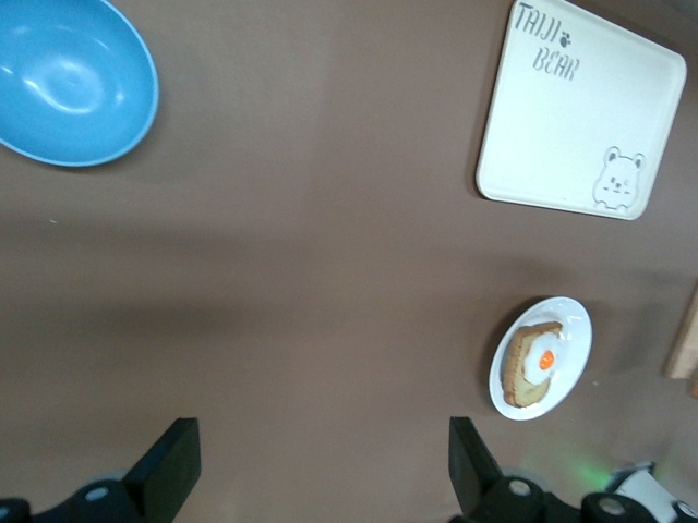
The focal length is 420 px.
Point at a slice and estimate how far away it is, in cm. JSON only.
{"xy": [521, 392], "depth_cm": 67.9}
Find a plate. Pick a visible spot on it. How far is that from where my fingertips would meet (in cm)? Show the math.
Where the fingertips would meet: at (326, 425), depth: about 16.4 cm
Plate: at (561, 309), depth: about 68.3 cm
Forward = object depth - fingertip depth = 68.3 - 16.4 = 51.9 cm
Right of the fingertips: about 34.9 cm
Down from the fingertips: about 0.9 cm
Total distance = sqrt(forward^2 + right^2 + down^2) = sqrt(51.9^2 + 34.9^2 + 0.9^2) = 62.5 cm
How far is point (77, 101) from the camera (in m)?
0.36
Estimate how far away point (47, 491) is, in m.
0.45
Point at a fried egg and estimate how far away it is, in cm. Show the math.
Pixel: (543, 354)
Edges: (532, 382), (553, 333)
Span in the image = sqrt((553 - 532)^2 + (382 - 333)^2) = 53 px
Actual span: about 8.6 cm
Depth = focal length * actual span / span in the image = 420 * 8.6 / 53 = 68.2 cm
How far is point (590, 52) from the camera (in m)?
0.59
